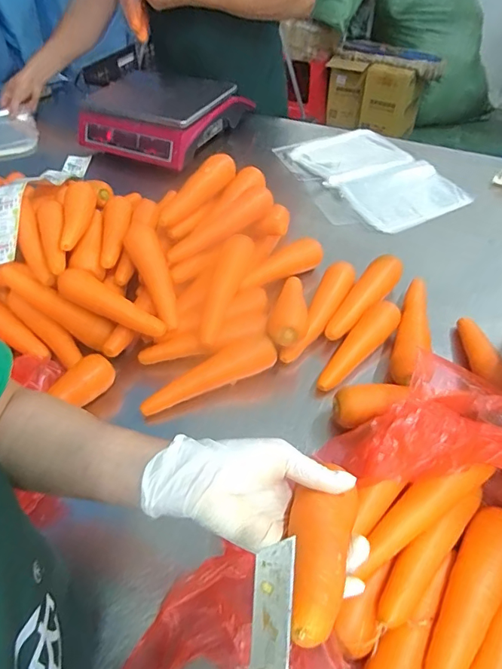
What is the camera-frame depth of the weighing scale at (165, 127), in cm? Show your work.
Opposite edges: (86, 97), (235, 127)
Real size across the view ≈ 34.0 cm
Apparent size = √((235 - 86)² + (127 - 97)²) = 152 px
Focal length ≈ 450 px
Distance from the camera = focal length × real size / apparent size = 450 × 34.0 / 152 = 100.7 cm
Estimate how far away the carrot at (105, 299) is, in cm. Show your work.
Opposite edges: (58, 276), (165, 333)
Real size across the view ≈ 16.1 cm
Apparent size = √((165 - 58)² + (333 - 276)²) = 121 px
Distance from the camera = focal length × real size / apparent size = 450 × 16.1 / 121 = 59.9 cm
